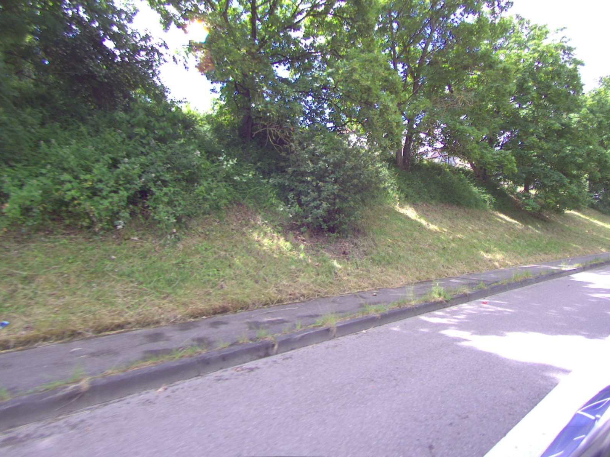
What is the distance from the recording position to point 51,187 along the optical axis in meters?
6.30

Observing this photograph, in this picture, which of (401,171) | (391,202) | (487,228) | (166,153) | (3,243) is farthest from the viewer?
(401,171)

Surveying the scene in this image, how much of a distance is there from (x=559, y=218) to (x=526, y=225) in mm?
9986

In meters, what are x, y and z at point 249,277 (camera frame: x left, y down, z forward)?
(1.05, 0.89, 7.06)

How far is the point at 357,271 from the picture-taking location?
29.0 feet

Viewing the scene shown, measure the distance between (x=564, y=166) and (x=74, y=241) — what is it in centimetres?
3007

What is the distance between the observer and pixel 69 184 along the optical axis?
6.26 metres

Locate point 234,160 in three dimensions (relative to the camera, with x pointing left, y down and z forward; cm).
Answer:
(216, -201, 1146)

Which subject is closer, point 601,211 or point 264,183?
point 264,183

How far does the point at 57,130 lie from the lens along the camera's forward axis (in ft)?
26.3

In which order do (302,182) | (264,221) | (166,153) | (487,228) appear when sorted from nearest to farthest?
(166,153) < (264,221) < (302,182) < (487,228)

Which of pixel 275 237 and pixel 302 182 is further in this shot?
pixel 302 182

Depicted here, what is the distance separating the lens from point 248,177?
10815 millimetres

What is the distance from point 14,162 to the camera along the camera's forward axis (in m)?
6.54

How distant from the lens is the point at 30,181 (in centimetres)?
574

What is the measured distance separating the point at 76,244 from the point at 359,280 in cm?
556

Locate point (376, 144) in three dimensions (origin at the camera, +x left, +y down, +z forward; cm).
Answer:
(-243, -278, 1313)

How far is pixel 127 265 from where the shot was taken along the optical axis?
20.8 ft

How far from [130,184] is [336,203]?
5374 mm

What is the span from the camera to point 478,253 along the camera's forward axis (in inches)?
516

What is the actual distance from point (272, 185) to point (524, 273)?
7.35 metres

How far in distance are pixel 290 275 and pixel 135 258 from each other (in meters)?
2.94

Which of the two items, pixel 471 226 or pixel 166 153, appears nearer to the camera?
pixel 166 153
